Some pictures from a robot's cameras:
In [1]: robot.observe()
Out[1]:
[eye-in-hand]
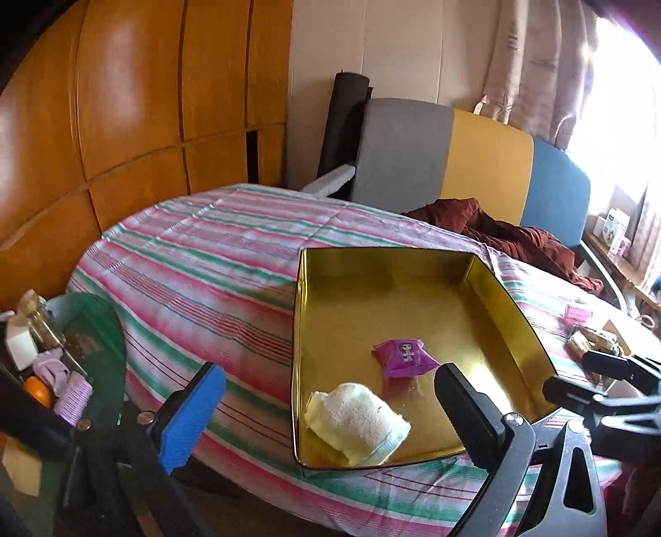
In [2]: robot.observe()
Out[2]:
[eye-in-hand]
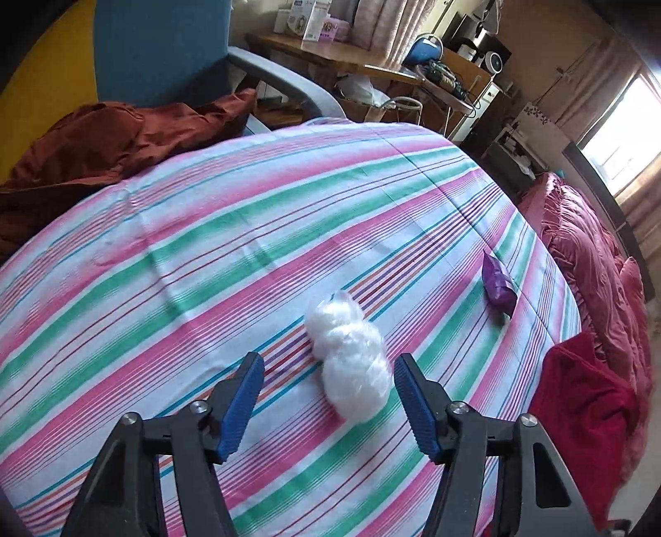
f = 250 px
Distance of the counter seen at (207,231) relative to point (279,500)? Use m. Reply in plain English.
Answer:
approx 0.195 metres
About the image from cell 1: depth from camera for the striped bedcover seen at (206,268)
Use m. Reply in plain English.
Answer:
It's roughly 0.388 metres from the lens.
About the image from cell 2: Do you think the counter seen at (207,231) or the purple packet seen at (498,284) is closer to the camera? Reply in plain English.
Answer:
Looks like the counter.
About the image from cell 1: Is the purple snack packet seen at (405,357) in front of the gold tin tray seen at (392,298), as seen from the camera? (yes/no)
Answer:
Yes
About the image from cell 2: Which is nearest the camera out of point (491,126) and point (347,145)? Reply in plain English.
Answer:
I'd say point (347,145).
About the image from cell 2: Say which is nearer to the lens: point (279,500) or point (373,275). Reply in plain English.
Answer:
Point (279,500) is nearer.
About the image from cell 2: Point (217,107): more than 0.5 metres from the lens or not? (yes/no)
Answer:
No
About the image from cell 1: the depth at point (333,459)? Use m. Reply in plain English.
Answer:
That's 0.180 metres.
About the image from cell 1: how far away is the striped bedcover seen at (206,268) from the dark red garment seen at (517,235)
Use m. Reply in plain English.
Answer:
Best guess: 0.754 metres.
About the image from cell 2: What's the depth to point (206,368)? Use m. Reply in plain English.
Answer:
I'd estimate 0.137 metres.
